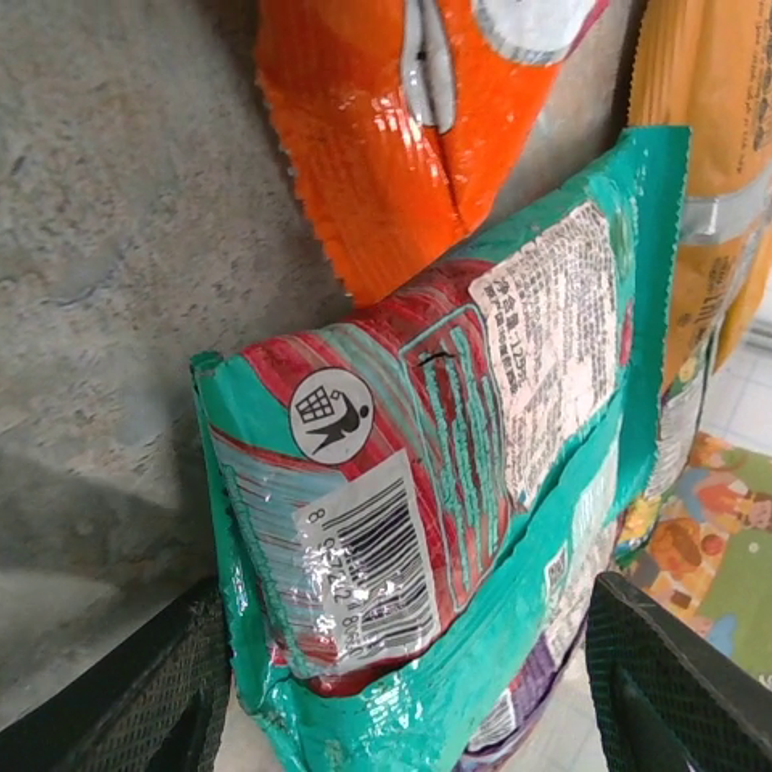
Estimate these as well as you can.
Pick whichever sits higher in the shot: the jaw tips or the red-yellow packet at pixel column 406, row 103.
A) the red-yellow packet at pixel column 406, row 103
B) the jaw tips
A
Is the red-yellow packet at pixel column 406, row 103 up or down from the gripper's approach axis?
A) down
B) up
B
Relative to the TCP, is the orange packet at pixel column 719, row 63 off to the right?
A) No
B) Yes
B
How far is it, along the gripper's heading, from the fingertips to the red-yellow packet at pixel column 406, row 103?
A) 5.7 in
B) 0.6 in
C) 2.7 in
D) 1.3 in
B
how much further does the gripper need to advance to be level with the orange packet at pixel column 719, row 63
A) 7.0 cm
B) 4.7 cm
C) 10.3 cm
C
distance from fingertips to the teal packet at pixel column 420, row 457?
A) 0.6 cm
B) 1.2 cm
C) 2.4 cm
C
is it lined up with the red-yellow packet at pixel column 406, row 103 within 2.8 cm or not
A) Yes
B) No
B
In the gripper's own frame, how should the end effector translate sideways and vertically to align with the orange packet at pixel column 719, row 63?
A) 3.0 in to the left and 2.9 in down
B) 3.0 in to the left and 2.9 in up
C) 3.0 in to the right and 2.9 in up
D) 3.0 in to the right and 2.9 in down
C
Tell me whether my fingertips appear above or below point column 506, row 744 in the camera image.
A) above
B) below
A
